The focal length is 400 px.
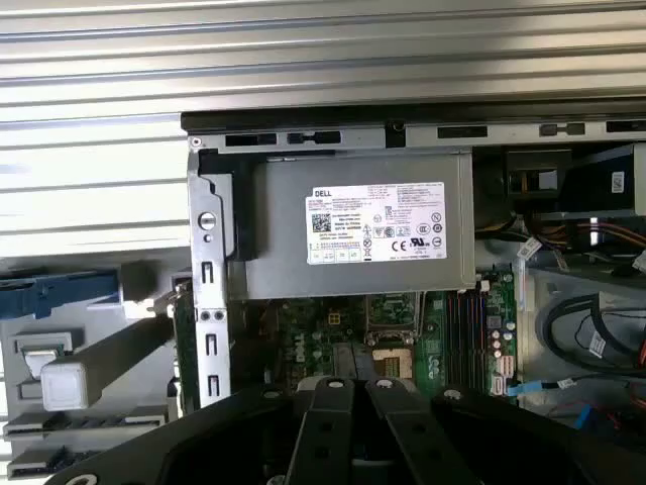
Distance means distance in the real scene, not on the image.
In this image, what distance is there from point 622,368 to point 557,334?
0.189 ft

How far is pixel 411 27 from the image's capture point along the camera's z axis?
36.9cm

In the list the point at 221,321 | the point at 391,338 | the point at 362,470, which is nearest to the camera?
the point at 362,470

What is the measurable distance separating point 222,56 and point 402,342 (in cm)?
31.4

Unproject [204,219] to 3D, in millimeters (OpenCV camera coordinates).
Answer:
(-62, -14, 207)

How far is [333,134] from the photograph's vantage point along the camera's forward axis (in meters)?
0.209

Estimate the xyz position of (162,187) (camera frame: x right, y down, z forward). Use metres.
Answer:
(-0.153, -0.056, 0.375)

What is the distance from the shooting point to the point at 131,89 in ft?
1.214

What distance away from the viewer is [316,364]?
1.213 ft

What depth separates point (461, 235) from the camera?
0.223 meters

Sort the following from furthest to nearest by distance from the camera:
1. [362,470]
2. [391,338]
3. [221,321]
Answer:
1. [391,338]
2. [221,321]
3. [362,470]

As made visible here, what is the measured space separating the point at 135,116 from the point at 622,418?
0.535m

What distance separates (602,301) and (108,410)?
17.76 inches

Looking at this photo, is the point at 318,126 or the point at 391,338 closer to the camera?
the point at 318,126

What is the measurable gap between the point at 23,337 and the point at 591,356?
21.18 inches

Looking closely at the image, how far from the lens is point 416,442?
8.4 cm

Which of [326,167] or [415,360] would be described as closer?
[326,167]

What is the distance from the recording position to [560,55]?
37.1 centimetres

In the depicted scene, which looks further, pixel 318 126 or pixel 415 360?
pixel 415 360

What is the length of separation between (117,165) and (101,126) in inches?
1.53

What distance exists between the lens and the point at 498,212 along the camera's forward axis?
37.2 centimetres

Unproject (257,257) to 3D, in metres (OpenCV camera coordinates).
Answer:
(-0.037, 0.006, 0.221)

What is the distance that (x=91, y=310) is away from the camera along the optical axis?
0.371 meters
